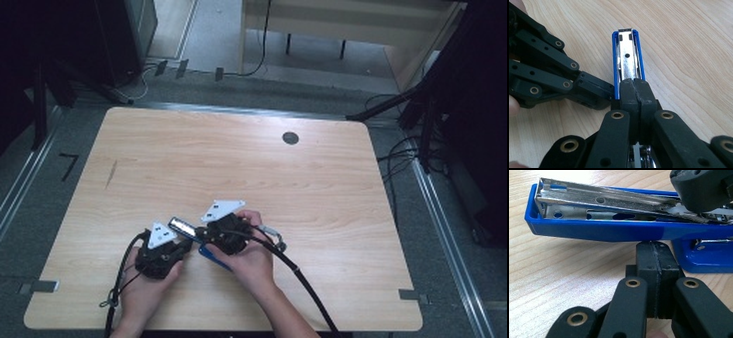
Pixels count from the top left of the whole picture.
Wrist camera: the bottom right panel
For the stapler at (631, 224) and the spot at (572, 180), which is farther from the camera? The spot at (572, 180) is more distant.
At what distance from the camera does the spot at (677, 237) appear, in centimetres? It's 8.8 centimetres away.
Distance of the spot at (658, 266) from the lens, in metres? Somewhere near 0.063 metres.
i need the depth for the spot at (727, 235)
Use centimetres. Around 9.9 centimetres.
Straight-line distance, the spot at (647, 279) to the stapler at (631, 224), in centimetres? Just about 2.6 centimetres.
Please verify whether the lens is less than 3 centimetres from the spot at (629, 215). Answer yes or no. no
